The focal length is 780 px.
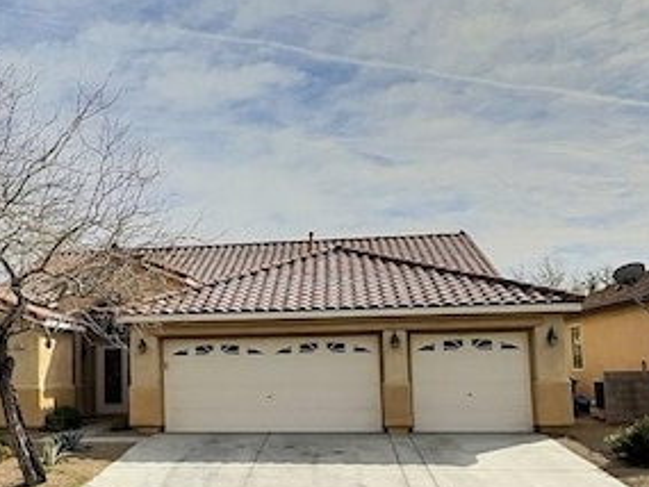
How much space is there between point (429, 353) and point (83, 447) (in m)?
8.41

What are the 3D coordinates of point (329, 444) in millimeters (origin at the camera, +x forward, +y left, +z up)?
(16845, -54, -4412)

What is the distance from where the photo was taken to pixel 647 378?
71.5ft

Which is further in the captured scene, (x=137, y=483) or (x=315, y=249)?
(x=315, y=249)

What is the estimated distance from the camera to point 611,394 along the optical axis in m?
21.8

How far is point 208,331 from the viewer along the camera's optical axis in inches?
741

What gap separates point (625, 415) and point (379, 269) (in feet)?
24.3

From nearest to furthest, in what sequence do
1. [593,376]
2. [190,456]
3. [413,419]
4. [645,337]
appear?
1. [190,456]
2. [413,419]
3. [645,337]
4. [593,376]

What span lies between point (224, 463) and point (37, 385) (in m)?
7.33

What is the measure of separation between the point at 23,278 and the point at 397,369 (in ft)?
30.5

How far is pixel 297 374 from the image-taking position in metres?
18.8

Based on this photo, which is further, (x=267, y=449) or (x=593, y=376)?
(x=593, y=376)

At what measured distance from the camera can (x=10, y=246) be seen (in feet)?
43.5

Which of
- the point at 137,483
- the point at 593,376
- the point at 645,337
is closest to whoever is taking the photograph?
the point at 137,483

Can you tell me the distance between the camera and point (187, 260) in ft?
90.0

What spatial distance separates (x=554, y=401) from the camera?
1877 centimetres

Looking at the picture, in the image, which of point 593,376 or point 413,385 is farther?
point 593,376

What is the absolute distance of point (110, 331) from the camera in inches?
801

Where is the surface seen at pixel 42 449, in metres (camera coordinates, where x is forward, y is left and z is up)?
(14.58, 5.61, -4.12)

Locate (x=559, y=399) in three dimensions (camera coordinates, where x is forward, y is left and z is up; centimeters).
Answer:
(1881, -529, -367)

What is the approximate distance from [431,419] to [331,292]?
12.8ft

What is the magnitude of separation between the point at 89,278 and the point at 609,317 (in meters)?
19.1

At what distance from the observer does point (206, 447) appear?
54.1ft
